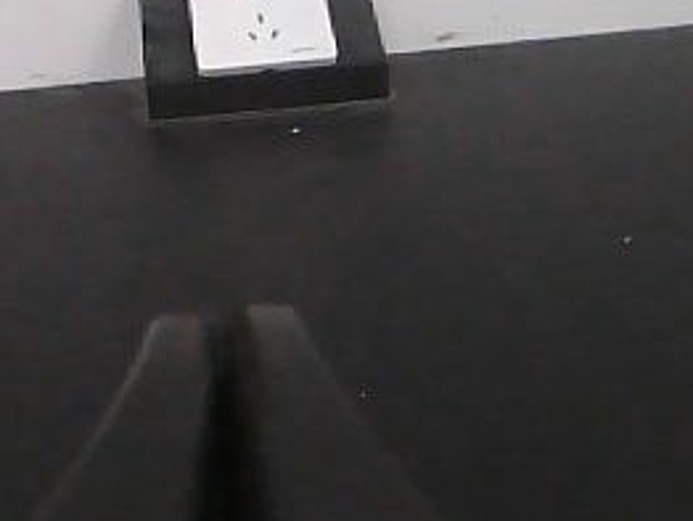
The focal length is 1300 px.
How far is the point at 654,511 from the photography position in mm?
437

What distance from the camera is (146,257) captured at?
0.61 m

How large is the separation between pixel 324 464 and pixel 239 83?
0.69 meters

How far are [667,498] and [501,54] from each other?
1.528ft

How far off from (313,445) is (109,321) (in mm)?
472

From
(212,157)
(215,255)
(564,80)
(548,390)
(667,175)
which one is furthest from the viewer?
(564,80)

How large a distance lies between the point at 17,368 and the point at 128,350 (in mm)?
45

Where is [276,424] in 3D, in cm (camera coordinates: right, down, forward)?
(-0.5, 1.2, 9.6)

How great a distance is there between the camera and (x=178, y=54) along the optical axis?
772 millimetres

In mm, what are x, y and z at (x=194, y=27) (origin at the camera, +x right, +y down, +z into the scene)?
(-92, -141, 781)

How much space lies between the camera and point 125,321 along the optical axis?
0.55 meters

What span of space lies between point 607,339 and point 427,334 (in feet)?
0.23

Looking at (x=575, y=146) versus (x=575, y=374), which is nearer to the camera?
(x=575, y=374)

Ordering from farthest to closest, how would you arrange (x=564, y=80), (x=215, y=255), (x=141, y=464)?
(x=564, y=80), (x=215, y=255), (x=141, y=464)

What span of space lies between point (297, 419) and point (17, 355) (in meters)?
0.46

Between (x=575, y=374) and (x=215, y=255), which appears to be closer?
(x=575, y=374)

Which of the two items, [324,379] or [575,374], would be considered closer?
[324,379]

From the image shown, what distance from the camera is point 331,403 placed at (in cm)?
9.9

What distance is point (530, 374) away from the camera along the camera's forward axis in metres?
0.51

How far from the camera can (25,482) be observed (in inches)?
18.02

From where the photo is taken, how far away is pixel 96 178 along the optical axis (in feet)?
2.27

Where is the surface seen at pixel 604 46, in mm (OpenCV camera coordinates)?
(168, -140, 860)

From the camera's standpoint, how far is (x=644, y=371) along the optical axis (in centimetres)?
51.0
